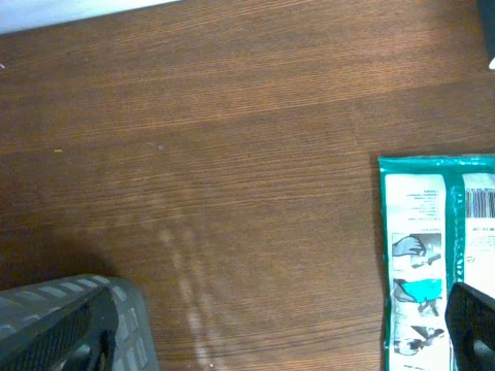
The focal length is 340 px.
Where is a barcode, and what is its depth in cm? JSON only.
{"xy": [481, 197], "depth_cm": 34.7}
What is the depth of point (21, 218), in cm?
39.9
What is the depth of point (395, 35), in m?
0.376
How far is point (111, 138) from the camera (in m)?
0.395
